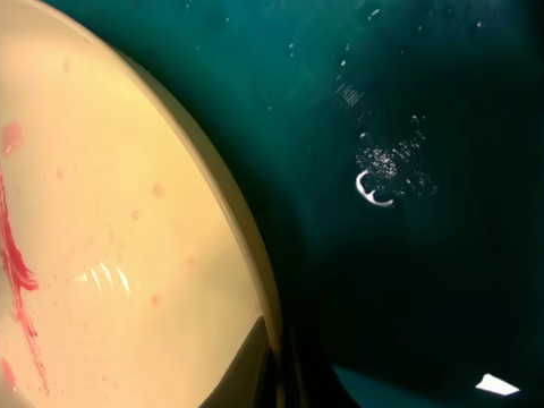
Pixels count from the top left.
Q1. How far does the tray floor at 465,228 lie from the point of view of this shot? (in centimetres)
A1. ~7.4 cm

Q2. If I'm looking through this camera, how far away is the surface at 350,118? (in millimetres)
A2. ~80 mm

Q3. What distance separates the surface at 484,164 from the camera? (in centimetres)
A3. ~7.0 cm

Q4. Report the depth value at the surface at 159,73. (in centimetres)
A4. ~9.9 cm

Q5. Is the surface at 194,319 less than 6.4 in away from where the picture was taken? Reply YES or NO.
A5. YES

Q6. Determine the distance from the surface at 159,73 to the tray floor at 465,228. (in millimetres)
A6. ~84 mm

